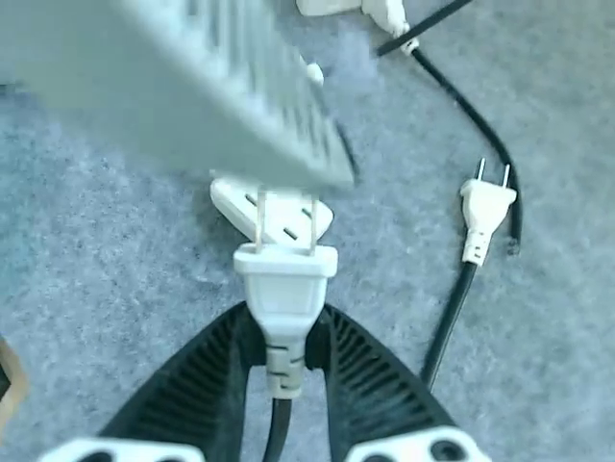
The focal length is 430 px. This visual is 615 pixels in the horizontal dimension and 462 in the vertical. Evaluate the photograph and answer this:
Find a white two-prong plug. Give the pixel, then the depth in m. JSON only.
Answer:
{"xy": [285, 279], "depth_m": 0.109}

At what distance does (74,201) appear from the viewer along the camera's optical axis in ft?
0.636

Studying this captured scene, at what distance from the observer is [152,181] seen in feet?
0.658

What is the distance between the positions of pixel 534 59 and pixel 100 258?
0.249m

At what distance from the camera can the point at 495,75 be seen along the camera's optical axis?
24.0 centimetres

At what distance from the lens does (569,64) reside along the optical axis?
0.248m

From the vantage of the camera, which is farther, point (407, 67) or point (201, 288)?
point (407, 67)

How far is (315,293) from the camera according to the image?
11.1 cm

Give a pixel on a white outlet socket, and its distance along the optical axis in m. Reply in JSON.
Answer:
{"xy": [274, 215], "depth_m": 0.182}

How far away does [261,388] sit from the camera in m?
0.180

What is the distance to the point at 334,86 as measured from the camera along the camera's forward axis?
8.91 inches

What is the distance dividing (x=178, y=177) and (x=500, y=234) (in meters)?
0.156

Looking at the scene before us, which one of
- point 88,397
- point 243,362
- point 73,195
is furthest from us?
point 73,195

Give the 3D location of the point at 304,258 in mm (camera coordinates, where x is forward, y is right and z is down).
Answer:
(107, -3, 7)

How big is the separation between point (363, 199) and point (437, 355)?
0.256 feet

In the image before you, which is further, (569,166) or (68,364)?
(569,166)

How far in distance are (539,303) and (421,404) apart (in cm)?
14.2

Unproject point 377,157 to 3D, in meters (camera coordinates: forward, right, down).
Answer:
(0.216, 0.030, -0.037)

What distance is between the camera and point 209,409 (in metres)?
0.086
